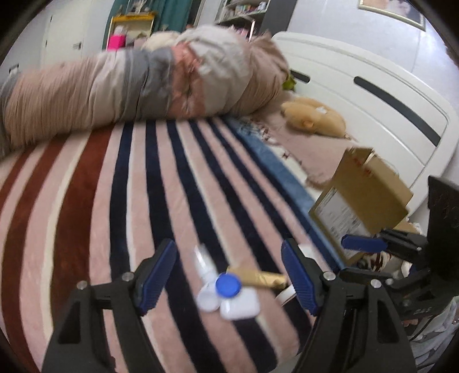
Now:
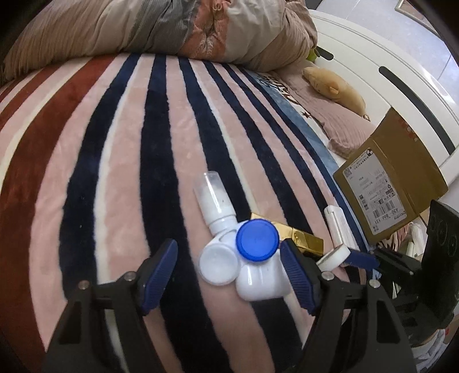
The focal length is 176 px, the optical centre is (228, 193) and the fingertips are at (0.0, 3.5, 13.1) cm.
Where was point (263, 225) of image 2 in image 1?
[231, 277]
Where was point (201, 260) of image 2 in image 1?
[198, 298]
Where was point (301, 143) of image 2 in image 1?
[278, 190]
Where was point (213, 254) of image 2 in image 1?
[203, 295]
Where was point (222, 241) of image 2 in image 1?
[209, 287]
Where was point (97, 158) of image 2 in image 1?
[124, 242]
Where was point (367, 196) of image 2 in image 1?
[337, 228]
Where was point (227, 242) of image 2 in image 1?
[211, 287]
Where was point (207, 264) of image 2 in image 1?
[202, 300]
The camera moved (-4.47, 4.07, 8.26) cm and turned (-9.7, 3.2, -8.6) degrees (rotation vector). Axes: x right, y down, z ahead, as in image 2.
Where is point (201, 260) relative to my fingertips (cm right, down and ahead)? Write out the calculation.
In image 1: (198, 298)
Lens distortion: too large to triangulate
Estimated depth ~ 11.2 cm
Right of the camera ~ -1.8 cm
Down from the camera ~ 4.5 cm
Offset = (right, down, depth) - fingertips = (-1.8, 4.5, 11.2) - (0.0, 3.5, 13.1) = (-1.8, 1.0, -1.9) cm
If I closed now, would that point be between the fingertips? yes
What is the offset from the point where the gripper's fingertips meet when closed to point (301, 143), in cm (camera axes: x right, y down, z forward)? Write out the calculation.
In image 1: (278, 190)
Lens distortion: too large to triangulate
Estimated depth ~ 29.8 cm
Right of the camera ~ 13.6 cm
Down from the camera ~ -9.5 cm
Offset = (right, down, depth) - fingertips = (13.6, -9.5, 29.8) - (0.0, 3.5, 13.1) = (13.6, -13.0, 16.7) cm
If I closed now, would that point be between the fingertips? no
